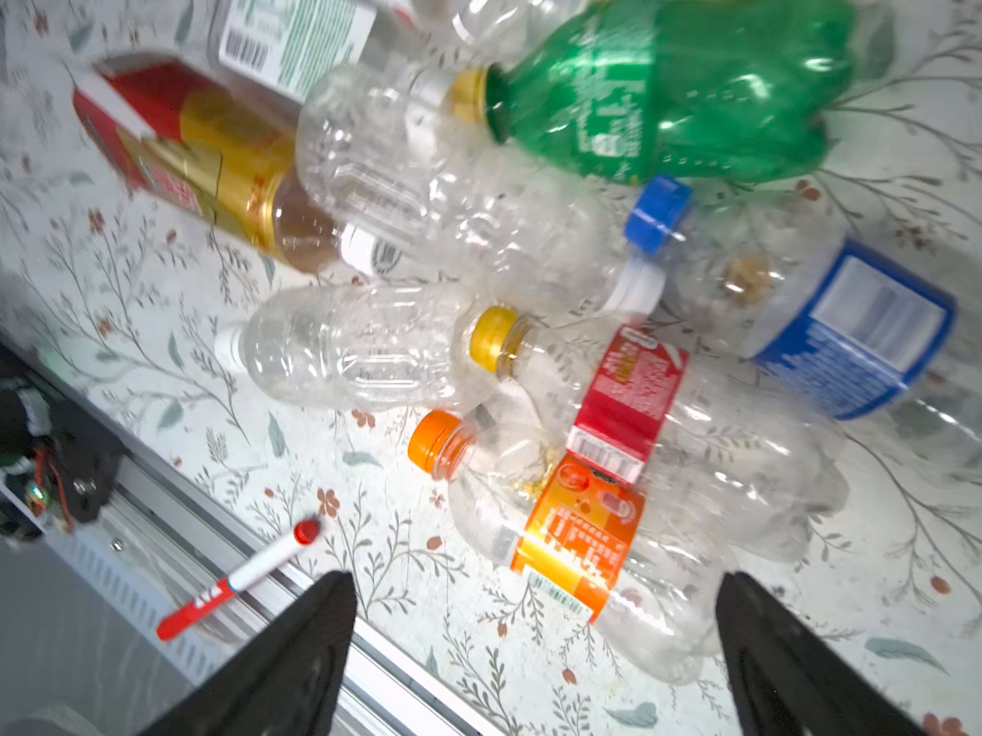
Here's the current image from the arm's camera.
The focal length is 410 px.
I want a half-size crop that includes the green bottle at (679, 88). Which half do I discard, left or right? Answer: left
With x increasing rightward, is the step dx from the image centre to the green bottle at (679, 88) positive? Answer: yes
Would telling the robot to swing its gripper leftward in the camera frame send it toward it or away from it, with respect to the blue-capped bottle at (793, 297)? Answer: away from it
If the orange cap at (433, 433) were shoved straight toward the blue-capped bottle at (793, 297), which way would it slide in the camera's view, left or right? Answer: right
